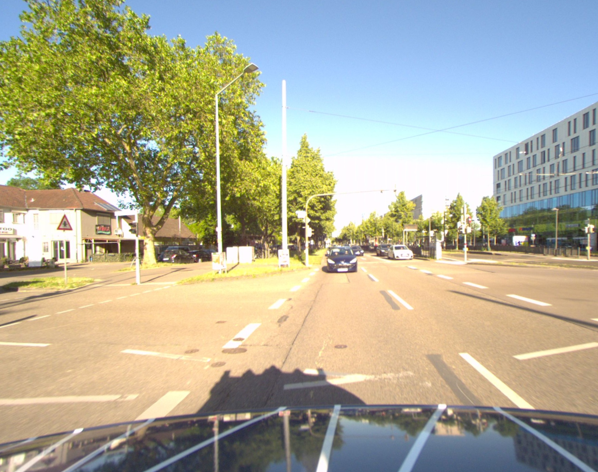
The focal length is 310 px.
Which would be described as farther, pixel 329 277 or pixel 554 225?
pixel 554 225

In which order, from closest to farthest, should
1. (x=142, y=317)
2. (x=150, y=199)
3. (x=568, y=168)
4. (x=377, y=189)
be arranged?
(x=142, y=317) → (x=377, y=189) → (x=150, y=199) → (x=568, y=168)

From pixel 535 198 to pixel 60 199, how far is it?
84.2 metres

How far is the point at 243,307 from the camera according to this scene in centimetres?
888

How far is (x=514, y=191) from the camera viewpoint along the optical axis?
7029 cm

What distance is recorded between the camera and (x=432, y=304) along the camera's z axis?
7.70m

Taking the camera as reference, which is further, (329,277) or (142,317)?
(329,277)

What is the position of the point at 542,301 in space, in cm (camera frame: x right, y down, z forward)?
(646, 174, 733)

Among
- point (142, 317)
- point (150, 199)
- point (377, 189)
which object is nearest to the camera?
point (142, 317)

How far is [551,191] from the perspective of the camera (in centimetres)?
5770

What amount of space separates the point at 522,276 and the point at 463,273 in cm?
261

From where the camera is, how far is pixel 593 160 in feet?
157

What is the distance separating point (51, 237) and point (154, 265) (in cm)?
2435

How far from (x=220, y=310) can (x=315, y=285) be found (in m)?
5.32

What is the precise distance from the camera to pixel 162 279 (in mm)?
17613

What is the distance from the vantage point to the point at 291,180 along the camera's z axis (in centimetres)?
2965

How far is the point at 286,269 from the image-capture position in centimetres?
1939

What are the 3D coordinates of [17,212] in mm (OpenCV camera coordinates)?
(-32953, -2582, 41993)

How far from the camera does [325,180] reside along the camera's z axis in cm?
2987

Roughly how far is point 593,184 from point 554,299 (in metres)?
60.5

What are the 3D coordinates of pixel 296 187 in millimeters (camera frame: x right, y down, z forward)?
(41, -4798, 31216)

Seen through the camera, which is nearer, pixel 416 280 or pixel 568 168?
pixel 416 280

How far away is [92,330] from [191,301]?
332cm
